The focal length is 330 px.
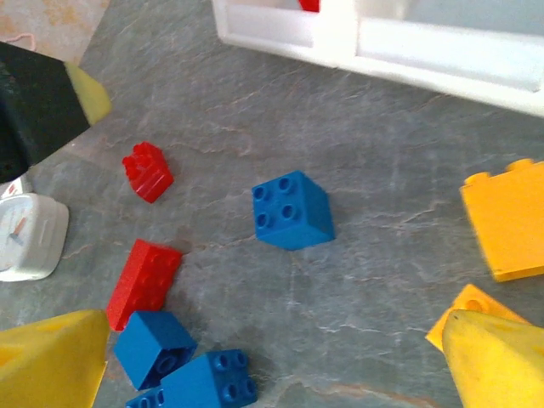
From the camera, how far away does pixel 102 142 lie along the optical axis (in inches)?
15.19

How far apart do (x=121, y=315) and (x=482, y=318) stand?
22.3 cm

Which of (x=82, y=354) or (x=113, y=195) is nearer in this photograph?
(x=82, y=354)

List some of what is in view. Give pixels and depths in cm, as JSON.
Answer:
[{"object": "blue brick", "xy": [291, 210], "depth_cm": 17.3}]

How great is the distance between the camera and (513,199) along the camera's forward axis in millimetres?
130

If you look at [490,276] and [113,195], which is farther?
[113,195]

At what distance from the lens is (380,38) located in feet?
0.57

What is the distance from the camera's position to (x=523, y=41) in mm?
132

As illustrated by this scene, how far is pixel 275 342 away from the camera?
198 millimetres

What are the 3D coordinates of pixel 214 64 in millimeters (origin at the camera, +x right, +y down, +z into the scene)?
(-58, -131, 316)

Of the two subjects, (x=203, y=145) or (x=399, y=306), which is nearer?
(x=399, y=306)

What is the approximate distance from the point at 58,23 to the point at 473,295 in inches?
26.59

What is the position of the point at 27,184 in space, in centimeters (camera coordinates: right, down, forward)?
(-34.0, -2.2, 45.1)

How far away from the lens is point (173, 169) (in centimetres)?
30.0

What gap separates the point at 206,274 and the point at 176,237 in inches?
1.90

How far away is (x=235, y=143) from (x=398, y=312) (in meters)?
0.17

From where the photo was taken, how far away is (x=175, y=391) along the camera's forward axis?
18.6 centimetres

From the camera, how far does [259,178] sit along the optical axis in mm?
244
